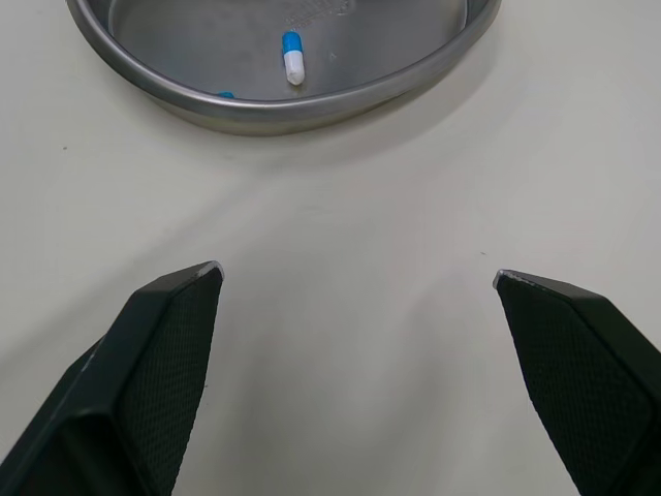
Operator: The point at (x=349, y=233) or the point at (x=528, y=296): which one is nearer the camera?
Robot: the point at (x=528, y=296)
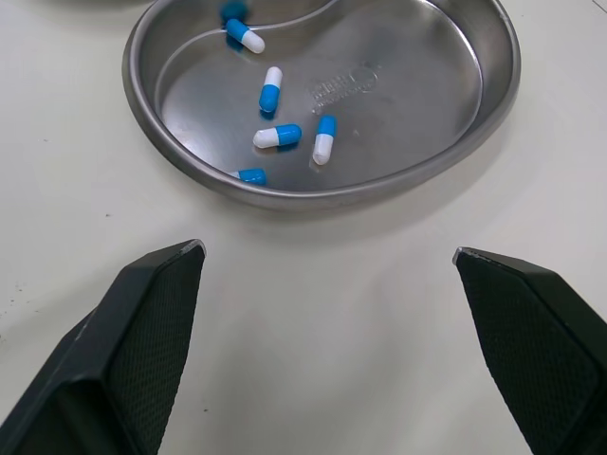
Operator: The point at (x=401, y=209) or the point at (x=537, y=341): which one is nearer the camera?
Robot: the point at (x=537, y=341)
